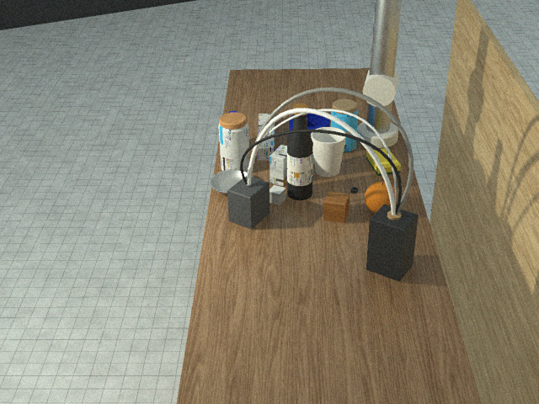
Seen from the camera, the jar at <233, 140> lies at a depth of 1.77 metres.
Comparing the surface at <210, 143> with the bottle at <300, 159>, the object at greater depth is the surface at <210, 143>.
The distance from the surface at <372, 246> to the bottle at <300, 159> is 0.31 metres.
As far as I can tell, the surface at <18, 55> is 4.32 metres from the camera.
The camera depth at the surface at <232, 217> is 1.64 metres.
The range from the camera to the cube at <336, 207> is 1.63 metres.
From the lens, the cup at <328, 151> is about 1.76 metres away.
The z-distance from the camera to the surface at <120, 182> is 3.10 metres.
